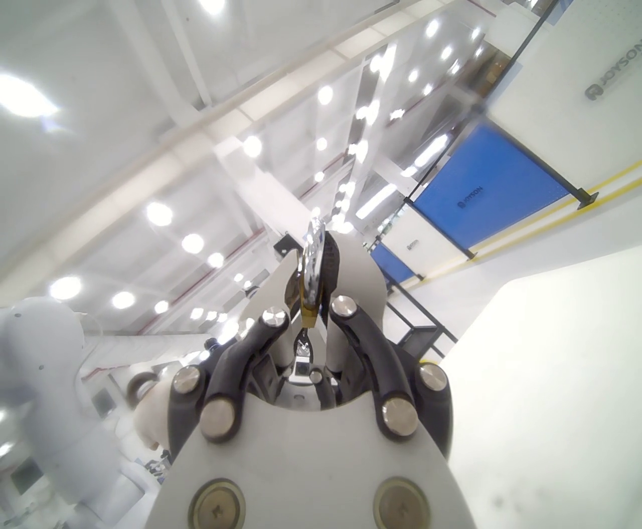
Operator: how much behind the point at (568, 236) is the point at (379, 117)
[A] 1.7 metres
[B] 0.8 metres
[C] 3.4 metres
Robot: [C]
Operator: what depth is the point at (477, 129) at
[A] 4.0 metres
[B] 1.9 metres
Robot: [B]
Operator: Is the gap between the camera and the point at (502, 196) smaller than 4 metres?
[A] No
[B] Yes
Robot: [B]
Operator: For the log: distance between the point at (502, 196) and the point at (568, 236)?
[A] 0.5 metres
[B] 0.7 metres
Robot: [B]
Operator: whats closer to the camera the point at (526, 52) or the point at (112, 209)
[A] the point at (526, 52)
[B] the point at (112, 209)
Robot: [A]
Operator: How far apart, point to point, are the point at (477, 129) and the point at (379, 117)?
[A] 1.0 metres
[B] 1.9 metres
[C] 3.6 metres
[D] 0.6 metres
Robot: [C]
